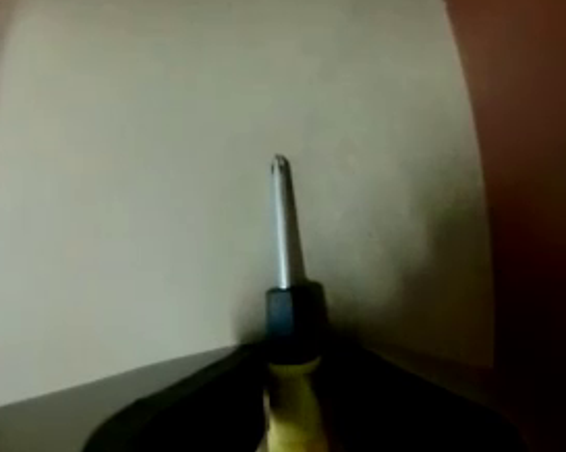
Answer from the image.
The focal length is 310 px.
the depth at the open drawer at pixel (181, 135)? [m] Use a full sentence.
The distance from the camera to the open drawer at pixel (181, 135) is 0.113 metres.

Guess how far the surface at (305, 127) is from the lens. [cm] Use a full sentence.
The camera is separated from the surface at (305, 127) by 11.4 centimetres.

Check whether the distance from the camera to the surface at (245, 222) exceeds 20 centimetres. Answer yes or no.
no

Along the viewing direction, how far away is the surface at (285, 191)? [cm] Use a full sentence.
In camera coordinates, the surface at (285, 191) has a depth of 11.2 centimetres.

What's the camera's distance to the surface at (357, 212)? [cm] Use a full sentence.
From the lens, the surface at (357, 212) is about 11.2 centimetres away.

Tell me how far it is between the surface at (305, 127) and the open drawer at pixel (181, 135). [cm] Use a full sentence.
The surface at (305, 127) and the open drawer at pixel (181, 135) are 4.7 centimetres apart.

